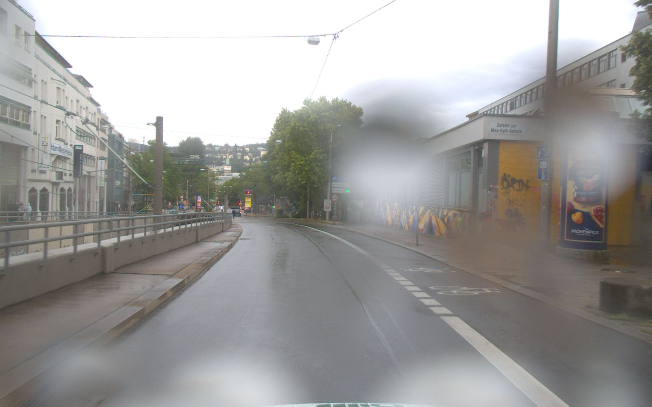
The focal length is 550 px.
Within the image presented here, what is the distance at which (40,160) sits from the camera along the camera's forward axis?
2156 inches

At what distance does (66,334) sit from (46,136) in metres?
55.8

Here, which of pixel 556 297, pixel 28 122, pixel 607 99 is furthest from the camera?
pixel 28 122

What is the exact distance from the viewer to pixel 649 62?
1609 centimetres

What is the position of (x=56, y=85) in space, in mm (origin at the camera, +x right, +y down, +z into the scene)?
(-29720, -11795, 59299)

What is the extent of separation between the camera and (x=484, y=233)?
67.2 ft

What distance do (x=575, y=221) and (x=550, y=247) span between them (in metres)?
2.01

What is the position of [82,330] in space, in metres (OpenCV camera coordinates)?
(-2.70, 1.35, 5.95)

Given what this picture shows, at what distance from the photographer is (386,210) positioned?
164 feet

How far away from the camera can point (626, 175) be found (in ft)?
67.1

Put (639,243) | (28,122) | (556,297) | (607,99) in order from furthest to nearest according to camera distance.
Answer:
(28,122)
(607,99)
(639,243)
(556,297)

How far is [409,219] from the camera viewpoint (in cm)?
3689

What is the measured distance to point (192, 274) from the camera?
10.9 metres

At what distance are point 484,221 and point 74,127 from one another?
63413mm

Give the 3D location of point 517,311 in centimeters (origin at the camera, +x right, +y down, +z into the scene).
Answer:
(272, 155, 801)

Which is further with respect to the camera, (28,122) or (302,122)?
(302,122)

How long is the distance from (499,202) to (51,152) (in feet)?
170

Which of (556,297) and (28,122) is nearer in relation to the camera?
(556,297)

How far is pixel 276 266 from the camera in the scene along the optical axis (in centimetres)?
1379

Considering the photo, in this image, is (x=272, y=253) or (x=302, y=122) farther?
(x=302, y=122)

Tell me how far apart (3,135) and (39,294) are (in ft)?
145

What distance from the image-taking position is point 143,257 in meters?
12.7

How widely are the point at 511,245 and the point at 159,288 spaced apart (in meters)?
14.6
